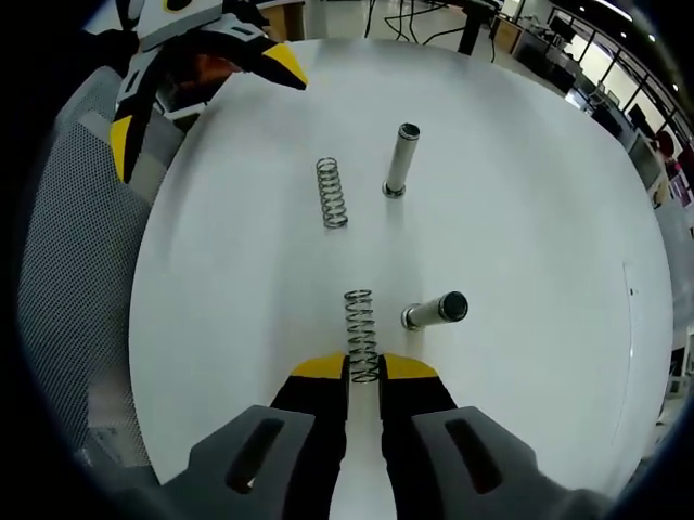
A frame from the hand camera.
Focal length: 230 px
Going straight from the gripped spring at (358, 314) to pixel (387, 276) covers 2.9 cm.
In the real scene, pixel (392, 351) and pixel (209, 336) are separated by 11.5 cm, point to point.
The depth at pixel (387, 276) is 13.7 cm.
Of pixel (187, 189) and the gripped spring at (358, 314), the more remote from the camera is pixel (187, 189).
